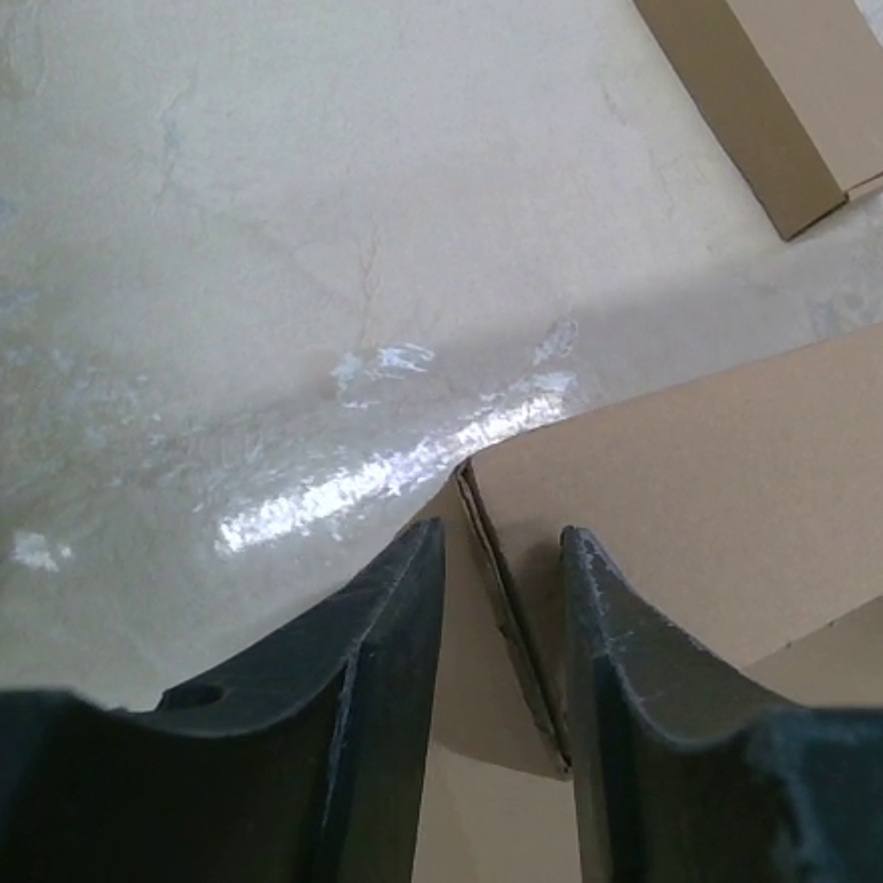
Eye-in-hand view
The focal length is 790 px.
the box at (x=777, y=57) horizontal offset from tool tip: right 133 mm
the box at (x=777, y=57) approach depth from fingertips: 325 mm
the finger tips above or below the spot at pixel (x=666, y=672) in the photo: above
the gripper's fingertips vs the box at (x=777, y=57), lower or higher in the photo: lower
